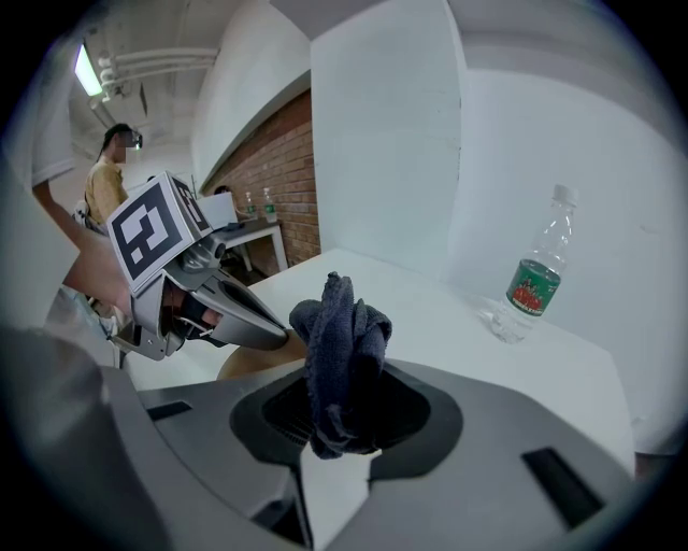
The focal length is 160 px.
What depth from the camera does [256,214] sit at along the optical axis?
4.474 ft

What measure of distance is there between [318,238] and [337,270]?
594mm

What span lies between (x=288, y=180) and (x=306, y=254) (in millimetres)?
494

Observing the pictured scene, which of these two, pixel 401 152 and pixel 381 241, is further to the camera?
pixel 381 241

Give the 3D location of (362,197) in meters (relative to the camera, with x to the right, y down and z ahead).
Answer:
(0.040, -0.205, 0.398)

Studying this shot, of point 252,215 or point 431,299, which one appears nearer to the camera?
point 431,299

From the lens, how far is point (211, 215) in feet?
3.37

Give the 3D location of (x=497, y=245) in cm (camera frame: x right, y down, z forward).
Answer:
(28.4, -5.8, 24.2)

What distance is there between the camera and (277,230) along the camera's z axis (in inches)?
44.65

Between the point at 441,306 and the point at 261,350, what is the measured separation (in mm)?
289

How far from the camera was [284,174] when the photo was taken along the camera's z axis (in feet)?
2.95

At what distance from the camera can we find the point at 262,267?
1.78 m

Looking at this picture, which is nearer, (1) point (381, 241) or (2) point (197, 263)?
(2) point (197, 263)

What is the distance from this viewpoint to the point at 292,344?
0.543ft

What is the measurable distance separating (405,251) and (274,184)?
1078 mm

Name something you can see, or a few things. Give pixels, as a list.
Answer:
- green label [535,283]
- cloth [342,345]
- bowl [253,366]

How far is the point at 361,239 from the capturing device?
0.46 meters

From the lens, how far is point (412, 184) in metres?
0.30
